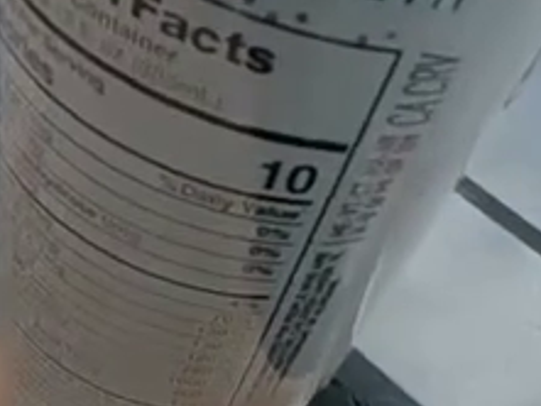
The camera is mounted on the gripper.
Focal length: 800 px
which farther pixel (13, 167) vs pixel (481, 343) ... pixel (481, 343)
which farther pixel (388, 135) vs pixel (52, 319) ... pixel (52, 319)
pixel (145, 55) distance to camera ... 7.1 cm
camera depth of pixel (424, 169) ... 8.2 cm
pixel (358, 250) camera range ... 8.9 cm
